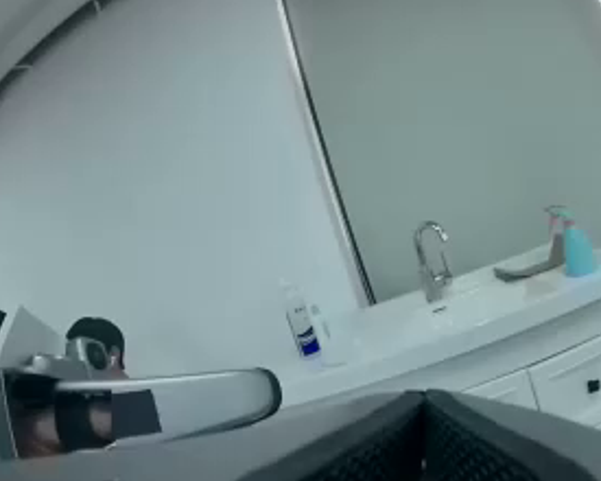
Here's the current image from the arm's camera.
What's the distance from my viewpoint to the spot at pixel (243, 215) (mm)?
Close to 1292 millimeters.

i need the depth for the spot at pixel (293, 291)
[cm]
Around 96.9 centimeters.

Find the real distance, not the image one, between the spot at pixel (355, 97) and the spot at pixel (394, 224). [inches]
My estimate is 22.8 inches.

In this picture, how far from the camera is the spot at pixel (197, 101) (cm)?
Close to 138.4 centimeters.

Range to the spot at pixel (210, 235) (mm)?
1340 millimeters or so.

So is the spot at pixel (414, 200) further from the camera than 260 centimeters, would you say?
no

